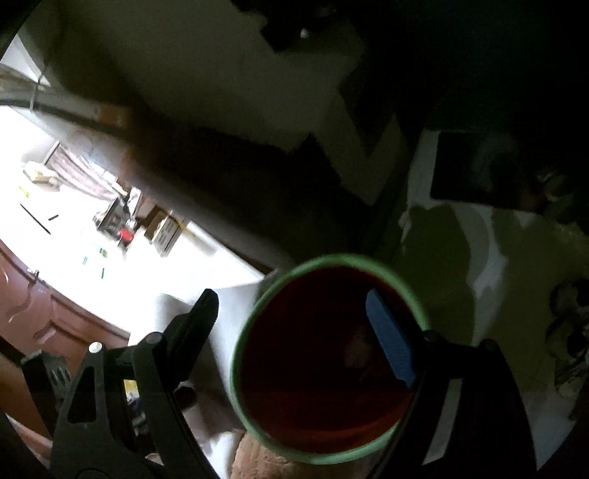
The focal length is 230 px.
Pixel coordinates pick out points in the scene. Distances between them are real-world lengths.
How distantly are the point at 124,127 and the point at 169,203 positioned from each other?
117 millimetres

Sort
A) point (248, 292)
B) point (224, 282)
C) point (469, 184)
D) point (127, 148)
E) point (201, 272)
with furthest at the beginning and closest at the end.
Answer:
point (201, 272) → point (224, 282) → point (469, 184) → point (248, 292) → point (127, 148)

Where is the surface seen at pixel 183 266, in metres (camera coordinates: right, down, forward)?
(-0.801, 0.251, 1.506)

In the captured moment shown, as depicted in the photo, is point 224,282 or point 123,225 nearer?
point 224,282

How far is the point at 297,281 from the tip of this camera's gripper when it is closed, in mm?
157

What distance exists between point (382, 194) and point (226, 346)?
0.69 meters

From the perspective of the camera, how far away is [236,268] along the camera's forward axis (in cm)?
114.4

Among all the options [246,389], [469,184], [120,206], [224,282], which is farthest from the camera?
[120,206]

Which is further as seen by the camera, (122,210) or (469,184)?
(122,210)

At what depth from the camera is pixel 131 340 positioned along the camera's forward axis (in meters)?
0.48

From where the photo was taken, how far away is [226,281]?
1.13 metres

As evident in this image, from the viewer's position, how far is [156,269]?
1.82m

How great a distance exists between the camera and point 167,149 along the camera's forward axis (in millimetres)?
234

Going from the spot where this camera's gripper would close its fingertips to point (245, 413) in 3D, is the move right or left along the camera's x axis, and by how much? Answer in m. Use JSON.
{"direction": "left", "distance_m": 0.055}

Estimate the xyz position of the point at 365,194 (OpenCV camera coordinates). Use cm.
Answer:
(22.2, -11.5, 66.7)

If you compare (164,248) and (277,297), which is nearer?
(277,297)

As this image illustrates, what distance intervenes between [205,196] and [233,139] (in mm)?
108

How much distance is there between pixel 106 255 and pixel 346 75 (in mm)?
3281

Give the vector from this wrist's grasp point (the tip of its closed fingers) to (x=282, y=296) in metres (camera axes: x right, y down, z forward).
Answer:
(-0.015, 0.049, 0.164)

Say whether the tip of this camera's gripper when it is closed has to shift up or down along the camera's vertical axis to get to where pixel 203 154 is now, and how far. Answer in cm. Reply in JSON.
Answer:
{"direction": "up", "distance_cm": 14.0}

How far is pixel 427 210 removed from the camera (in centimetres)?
71.3

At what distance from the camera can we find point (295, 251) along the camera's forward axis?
15.96 inches

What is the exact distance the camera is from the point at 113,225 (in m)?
3.25

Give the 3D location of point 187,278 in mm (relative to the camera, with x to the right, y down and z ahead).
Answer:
(-711, 308, 1387)

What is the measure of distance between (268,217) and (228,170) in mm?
101

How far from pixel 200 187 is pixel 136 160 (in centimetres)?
9.4

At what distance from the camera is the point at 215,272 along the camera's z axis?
1.24 metres
